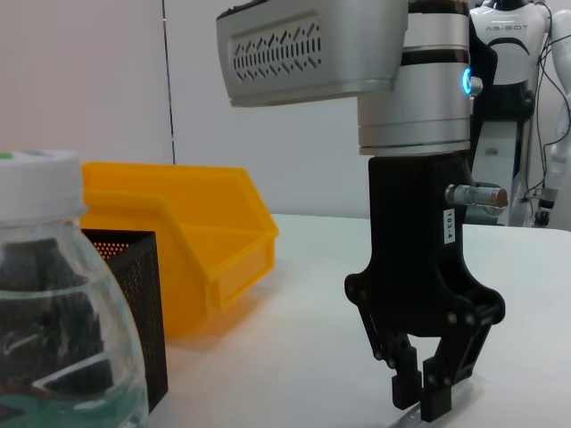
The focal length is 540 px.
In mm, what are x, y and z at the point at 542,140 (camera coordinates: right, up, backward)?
(1052, 303, -2193)

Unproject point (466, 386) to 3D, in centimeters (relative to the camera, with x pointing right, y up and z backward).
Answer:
(12.2, -11.1, -35.7)

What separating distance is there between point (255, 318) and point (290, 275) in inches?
4.33

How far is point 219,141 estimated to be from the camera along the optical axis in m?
0.85

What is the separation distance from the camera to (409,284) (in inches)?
10.59

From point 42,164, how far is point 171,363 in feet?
0.89

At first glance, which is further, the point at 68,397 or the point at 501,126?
the point at 501,126

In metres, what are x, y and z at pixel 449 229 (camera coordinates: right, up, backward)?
(0.081, -0.006, -0.261)

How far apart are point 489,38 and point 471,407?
198.7 centimetres

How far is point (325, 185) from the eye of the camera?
0.82 m

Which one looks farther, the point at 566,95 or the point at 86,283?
the point at 566,95

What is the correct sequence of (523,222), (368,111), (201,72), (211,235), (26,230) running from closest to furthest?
(26,230), (368,111), (211,235), (201,72), (523,222)

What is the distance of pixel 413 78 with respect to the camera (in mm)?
237

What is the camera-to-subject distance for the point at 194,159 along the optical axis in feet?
2.85

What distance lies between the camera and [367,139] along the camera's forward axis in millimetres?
259

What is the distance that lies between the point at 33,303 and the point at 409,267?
173mm

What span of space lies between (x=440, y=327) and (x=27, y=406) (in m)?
0.19

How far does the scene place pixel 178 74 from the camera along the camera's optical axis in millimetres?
842

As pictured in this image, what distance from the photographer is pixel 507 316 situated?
46.1 centimetres

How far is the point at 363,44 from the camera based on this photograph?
209 millimetres

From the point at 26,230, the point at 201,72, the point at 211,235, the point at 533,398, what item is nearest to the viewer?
the point at 26,230

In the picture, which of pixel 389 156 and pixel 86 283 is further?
pixel 389 156

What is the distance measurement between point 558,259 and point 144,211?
454mm
